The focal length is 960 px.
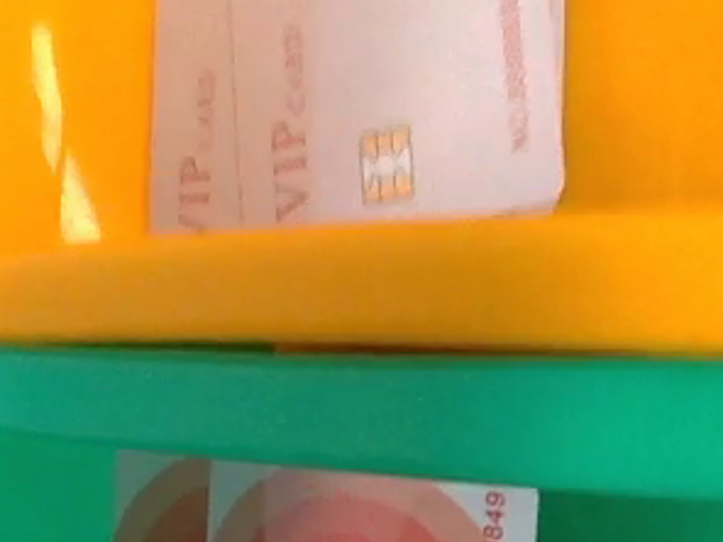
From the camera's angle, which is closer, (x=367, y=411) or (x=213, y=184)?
(x=367, y=411)

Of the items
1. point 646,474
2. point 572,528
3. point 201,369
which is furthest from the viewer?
point 572,528

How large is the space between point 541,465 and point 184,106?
0.368 feet

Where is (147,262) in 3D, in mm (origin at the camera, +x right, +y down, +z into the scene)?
(-21, -1, 93)

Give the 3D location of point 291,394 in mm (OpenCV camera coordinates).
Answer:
(-6, 11, 86)

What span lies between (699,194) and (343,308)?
0.079 m

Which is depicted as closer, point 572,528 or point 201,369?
point 201,369

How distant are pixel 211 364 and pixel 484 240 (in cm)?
3.0

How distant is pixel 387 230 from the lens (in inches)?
3.15

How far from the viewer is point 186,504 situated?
0.499 feet

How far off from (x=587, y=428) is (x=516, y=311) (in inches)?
0.41

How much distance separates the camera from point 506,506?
12.7cm

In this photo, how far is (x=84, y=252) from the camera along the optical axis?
3.82 inches

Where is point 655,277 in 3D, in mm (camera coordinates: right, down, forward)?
(21, 1, 69)

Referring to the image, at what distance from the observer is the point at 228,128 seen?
0.163m

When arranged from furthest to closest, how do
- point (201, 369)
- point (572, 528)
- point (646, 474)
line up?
1. point (572, 528)
2. point (201, 369)
3. point (646, 474)

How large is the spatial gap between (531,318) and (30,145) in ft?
0.329

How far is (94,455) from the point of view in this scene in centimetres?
15.5

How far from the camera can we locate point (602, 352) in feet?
0.241

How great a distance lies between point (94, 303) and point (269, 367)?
22mm

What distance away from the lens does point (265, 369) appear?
87 mm

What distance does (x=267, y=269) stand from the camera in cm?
8.5

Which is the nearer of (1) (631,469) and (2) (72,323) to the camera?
(1) (631,469)
